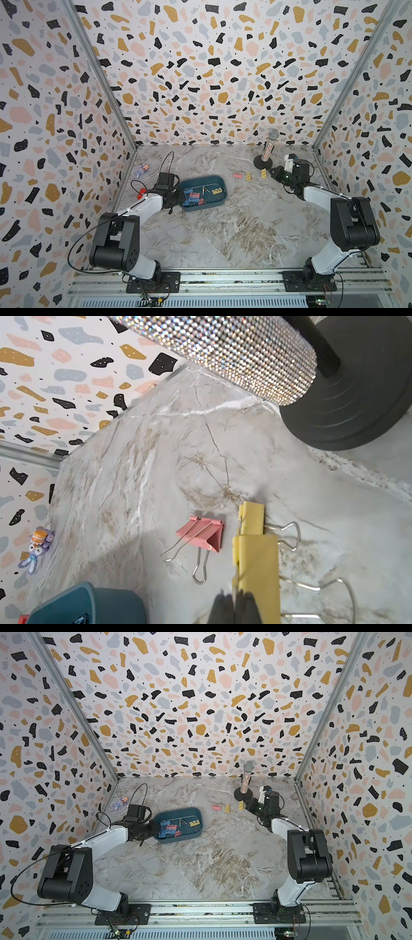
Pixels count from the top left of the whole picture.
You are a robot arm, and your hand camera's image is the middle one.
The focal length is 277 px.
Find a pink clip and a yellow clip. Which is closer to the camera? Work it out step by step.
Pink clip: pixel (203, 533), depth: about 27.2 cm
Yellow clip: pixel (258, 582), depth: about 11.9 cm
Compare the depths: 11.9 < 27.2
Answer: yellow clip
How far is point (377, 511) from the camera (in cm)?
18.3
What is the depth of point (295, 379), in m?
0.148
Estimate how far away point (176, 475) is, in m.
0.357
